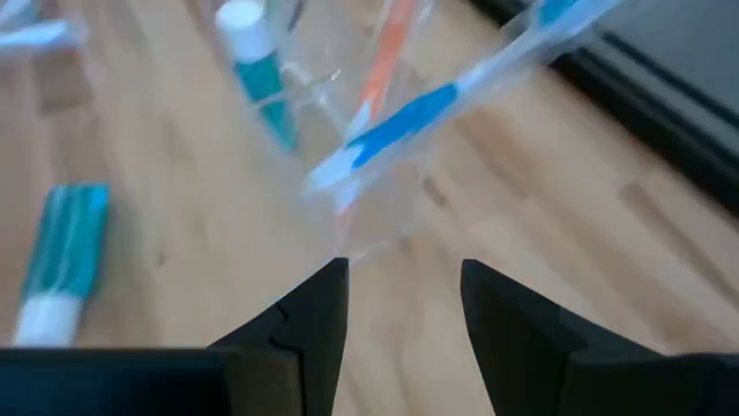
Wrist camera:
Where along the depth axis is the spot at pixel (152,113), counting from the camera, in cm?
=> 27.6 cm
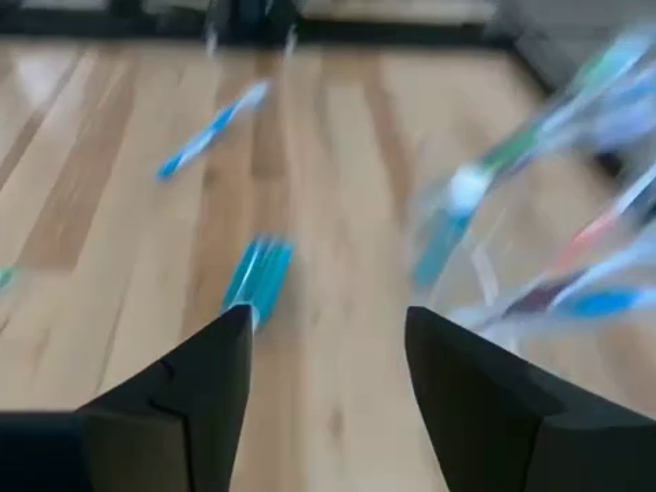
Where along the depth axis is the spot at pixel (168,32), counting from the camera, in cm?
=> 58.0 cm
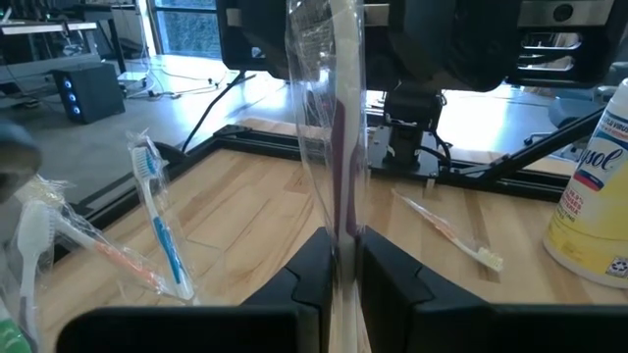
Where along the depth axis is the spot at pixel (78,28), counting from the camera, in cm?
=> 303.0 cm
